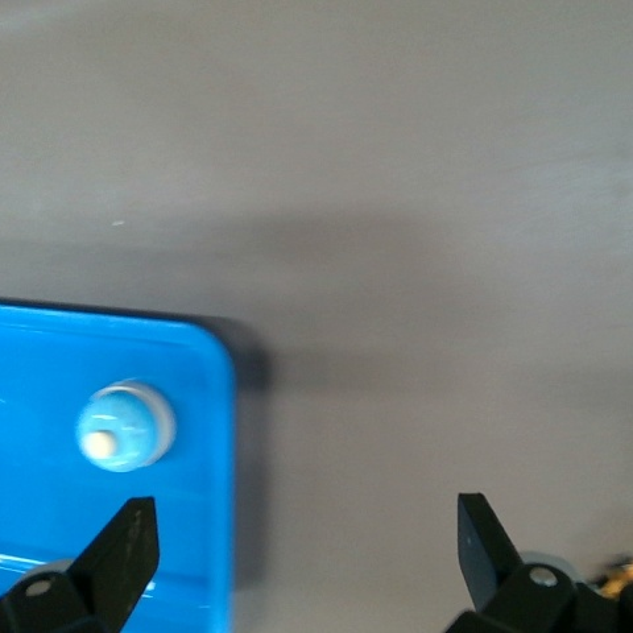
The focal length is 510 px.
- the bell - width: 64 millimetres
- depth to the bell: 347 millimetres
